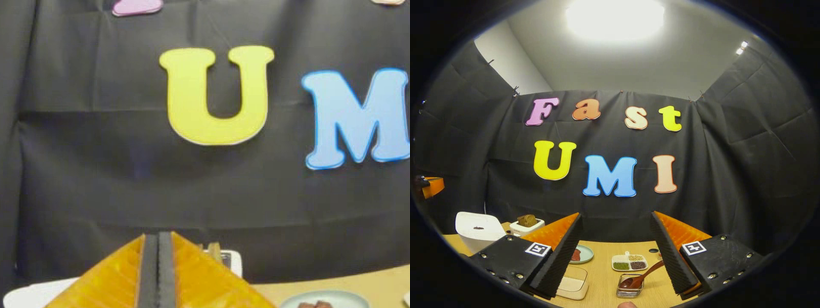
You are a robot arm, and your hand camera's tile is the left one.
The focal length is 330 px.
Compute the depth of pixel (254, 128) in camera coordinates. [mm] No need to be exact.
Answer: 936 millimeters
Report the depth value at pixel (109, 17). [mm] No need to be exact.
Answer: 1024 millimeters
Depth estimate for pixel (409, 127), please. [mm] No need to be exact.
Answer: 870 millimeters
